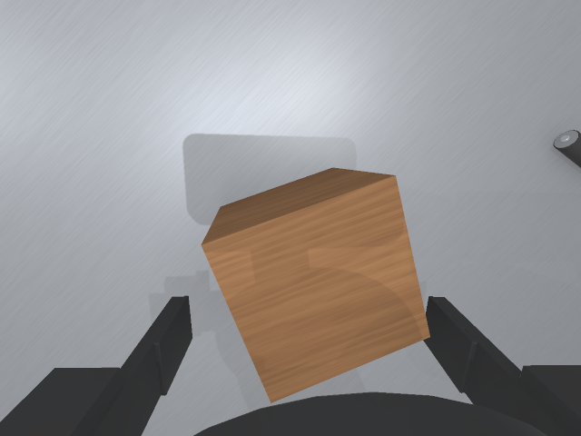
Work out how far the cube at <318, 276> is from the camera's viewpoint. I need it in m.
approx. 0.075 meters
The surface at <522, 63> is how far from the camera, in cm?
approx. 12.9 centimeters
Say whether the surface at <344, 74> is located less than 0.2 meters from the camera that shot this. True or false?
true
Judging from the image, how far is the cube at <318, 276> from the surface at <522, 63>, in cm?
approx. 14.7 centimeters
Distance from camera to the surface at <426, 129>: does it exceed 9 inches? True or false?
false
